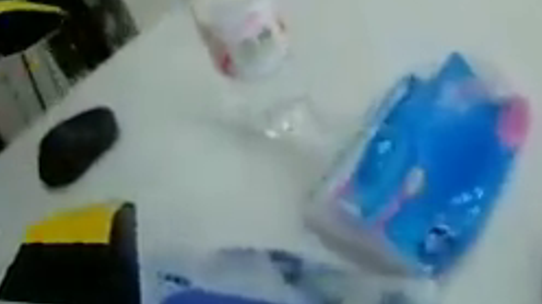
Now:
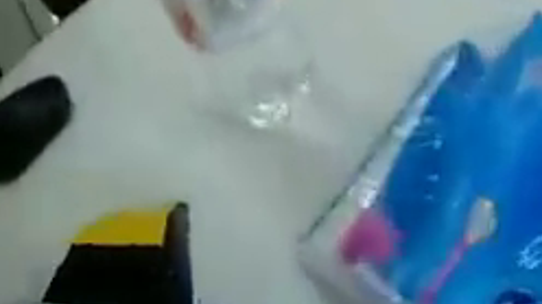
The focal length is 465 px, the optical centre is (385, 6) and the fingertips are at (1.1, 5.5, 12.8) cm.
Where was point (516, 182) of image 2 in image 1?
[440, 160]
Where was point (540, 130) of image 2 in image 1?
[457, 130]
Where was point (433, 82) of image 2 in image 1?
[391, 101]
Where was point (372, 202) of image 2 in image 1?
[349, 178]
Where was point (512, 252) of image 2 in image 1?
[437, 204]
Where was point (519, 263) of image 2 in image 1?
[442, 212]
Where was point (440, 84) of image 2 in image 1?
[396, 103]
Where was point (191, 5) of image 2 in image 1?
[230, 48]
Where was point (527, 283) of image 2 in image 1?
[446, 222]
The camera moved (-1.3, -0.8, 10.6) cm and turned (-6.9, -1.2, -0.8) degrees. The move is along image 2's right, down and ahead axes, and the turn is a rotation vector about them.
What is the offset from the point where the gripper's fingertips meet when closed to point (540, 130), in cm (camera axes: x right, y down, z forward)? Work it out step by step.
Match in image 1: (457, 130)
Lens distortion: too large to triangulate
Depth by eye ≈ 17.0 cm
Right of the camera ≈ 6.1 cm
Down from the camera ≈ 4.8 cm
Offset = (right, down, depth) - fingertips = (6.1, 4.8, 17.0) - (1.1, 5.5, 12.8) = (5.0, -0.7, 4.2) cm
Between the fingers? no
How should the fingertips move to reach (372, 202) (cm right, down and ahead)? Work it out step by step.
Match in image 1: (349, 178)
Lens distortion: large, but it mostly cancels out here
Corrected for the turn = (349, 178) rotated by (6.9, 1.2, 0.8) degrees = (358, 116)
Shift in y = 116 - 202 = -86 px
Pixels from centre = 116 - 6 = 110 px
Depth = (focal length · move down - pixels from centre · move ahead) / shift = (465 · (-0.8) - 110 · 10.6) / (-86) = (-372 - 1166) / (-86) = -1538 / (-86) = 17.9 cm
Right of the camera ≈ -0.5 cm
Down from the camera ≈ 8.0 cm
Offset = (right, down, depth) - fingertips = (-0.5, 8.0, 17.9) - (1.1, 5.5, 12.8) = (-1.6, 2.5, 5.1) cm
Between the fingers? no
